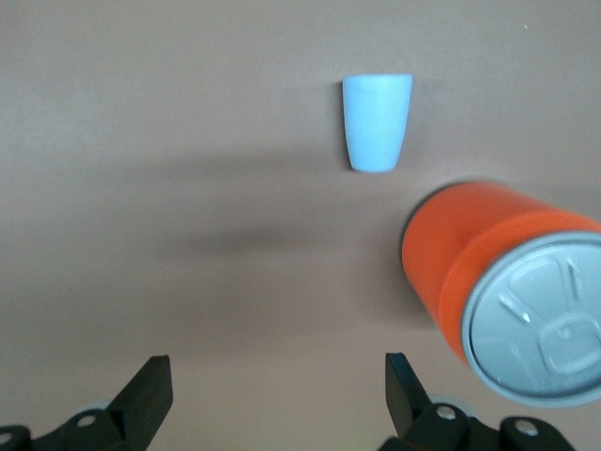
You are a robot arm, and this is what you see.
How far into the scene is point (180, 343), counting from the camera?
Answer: Roughly 0.564 metres.
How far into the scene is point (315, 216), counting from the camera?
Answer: Roughly 0.499 metres.
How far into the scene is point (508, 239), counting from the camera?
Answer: Roughly 0.303 metres.
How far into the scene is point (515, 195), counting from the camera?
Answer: Roughly 0.382 metres.
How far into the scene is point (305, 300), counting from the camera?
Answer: Roughly 0.534 metres.
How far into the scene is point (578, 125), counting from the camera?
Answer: Roughly 0.449 metres.
